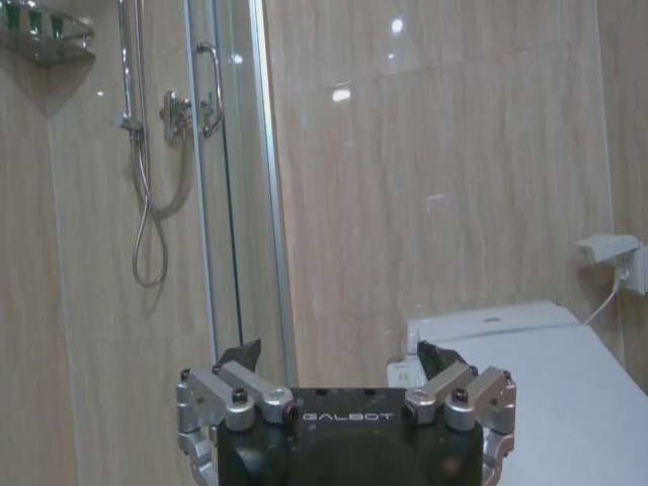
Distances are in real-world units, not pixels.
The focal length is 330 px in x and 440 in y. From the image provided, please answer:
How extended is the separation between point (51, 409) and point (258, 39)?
126.7 centimetres

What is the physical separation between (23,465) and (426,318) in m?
1.396

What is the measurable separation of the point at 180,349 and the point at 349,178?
29.82 inches

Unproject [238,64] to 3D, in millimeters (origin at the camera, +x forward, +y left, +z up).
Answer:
(1166, 306, 488)

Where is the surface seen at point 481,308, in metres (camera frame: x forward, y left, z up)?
(1.050, -0.501, -0.144)

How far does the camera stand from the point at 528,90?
3.460 feet

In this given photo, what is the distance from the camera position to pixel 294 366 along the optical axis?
44.65 inches

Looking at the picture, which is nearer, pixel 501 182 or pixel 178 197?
pixel 501 182

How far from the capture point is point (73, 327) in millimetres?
1261

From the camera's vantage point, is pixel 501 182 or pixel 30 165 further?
pixel 30 165

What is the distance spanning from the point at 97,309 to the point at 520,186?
153.3cm

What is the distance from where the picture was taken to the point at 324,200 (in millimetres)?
1154

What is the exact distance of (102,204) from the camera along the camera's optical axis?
1.258m

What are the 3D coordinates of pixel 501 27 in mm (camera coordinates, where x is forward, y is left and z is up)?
(1078, -585, 546)

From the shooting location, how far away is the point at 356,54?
3.752 feet

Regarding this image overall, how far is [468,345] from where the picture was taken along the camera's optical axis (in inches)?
28.53

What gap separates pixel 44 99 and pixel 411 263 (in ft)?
4.804

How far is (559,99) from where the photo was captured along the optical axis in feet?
3.403

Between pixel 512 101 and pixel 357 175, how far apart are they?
0.532m

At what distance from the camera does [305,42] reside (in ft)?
3.834
